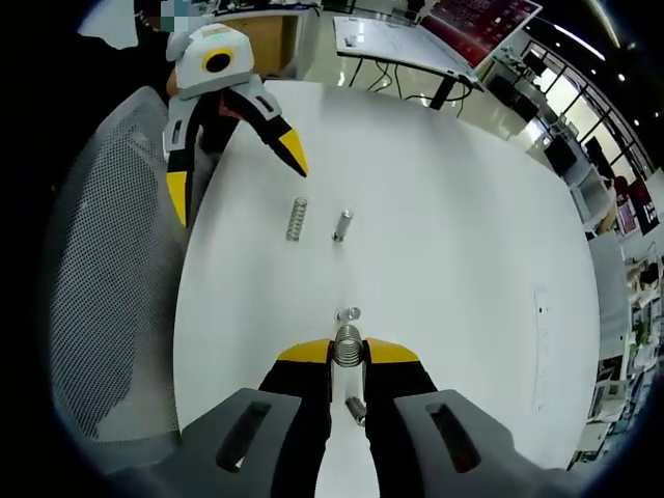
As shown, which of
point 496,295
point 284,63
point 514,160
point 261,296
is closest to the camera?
point 261,296

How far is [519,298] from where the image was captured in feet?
0.905

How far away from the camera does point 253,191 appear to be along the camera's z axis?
26.5 cm

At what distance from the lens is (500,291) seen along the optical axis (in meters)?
0.273

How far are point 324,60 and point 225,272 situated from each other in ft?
8.689

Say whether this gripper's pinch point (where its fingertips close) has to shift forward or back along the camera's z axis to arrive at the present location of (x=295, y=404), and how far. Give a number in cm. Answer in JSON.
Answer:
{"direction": "back", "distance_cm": 7.4}

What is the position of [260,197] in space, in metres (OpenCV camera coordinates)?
(-0.101, -0.061, 0.263)

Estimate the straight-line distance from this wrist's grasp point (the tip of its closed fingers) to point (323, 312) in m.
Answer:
0.100

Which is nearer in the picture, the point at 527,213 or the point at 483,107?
the point at 527,213

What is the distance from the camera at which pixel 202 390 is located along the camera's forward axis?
163mm

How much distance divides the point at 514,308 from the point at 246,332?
388 millimetres

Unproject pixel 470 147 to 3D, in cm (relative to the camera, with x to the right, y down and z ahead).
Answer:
(29.7, -22.4, 40.3)

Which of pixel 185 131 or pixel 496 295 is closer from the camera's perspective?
pixel 185 131

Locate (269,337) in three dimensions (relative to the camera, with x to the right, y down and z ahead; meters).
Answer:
(-0.073, 0.094, 0.203)

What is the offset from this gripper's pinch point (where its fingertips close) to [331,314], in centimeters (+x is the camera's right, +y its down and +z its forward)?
(-1.3, 1.1, 9.8)

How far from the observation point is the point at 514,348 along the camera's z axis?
0.786 feet

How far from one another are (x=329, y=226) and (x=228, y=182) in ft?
0.505

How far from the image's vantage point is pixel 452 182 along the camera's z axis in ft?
1.112

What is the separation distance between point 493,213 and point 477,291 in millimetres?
167

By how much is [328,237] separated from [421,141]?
277mm

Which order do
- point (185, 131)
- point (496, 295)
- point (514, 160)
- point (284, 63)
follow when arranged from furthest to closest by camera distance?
point (284, 63)
point (514, 160)
point (496, 295)
point (185, 131)

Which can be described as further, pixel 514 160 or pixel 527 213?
pixel 514 160

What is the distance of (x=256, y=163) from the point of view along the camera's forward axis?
0.283 metres

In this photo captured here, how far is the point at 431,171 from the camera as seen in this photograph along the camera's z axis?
1.104ft

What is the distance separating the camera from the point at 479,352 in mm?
230

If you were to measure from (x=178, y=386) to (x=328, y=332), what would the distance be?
191mm

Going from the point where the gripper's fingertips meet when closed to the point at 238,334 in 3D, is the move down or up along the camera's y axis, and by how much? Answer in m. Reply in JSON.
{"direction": "down", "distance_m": 0.031}
